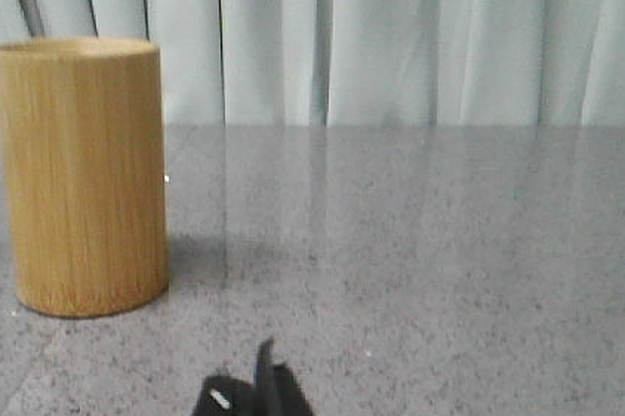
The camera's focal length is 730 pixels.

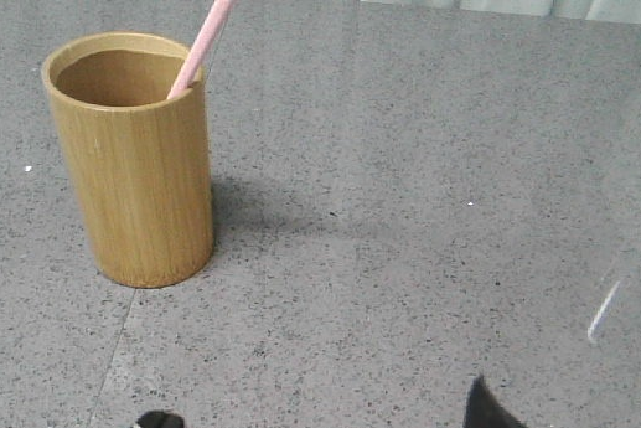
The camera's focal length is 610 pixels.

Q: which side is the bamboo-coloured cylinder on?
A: left
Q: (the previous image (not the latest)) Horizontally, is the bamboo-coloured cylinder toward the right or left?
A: left
